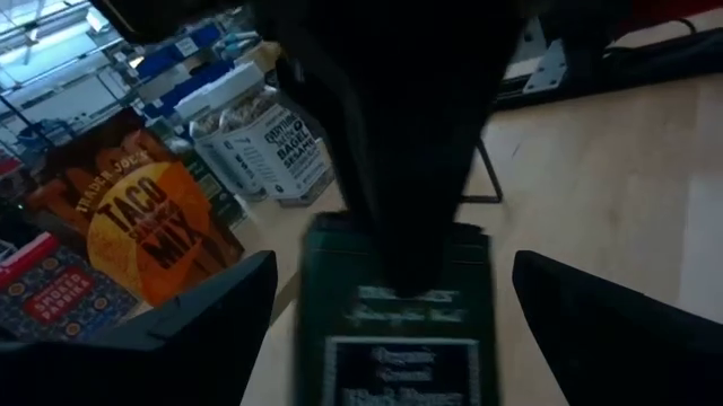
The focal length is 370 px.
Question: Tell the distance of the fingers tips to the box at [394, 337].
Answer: 19 millimetres in a straight line.

